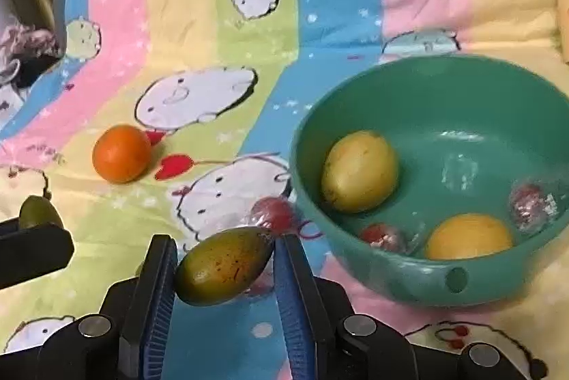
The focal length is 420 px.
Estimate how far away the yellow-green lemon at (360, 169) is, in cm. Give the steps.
Actual span ≈ 6.0 cm
Edge pixels: (360, 131), (360, 212)
Span in the image = 212 − 131 = 81 px
Depth = focal length × actual span / span in the image = 420 × 6.0 / 81 = 31.1 cm
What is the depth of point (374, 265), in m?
0.197
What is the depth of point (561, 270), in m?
0.201
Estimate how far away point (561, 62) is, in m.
0.368
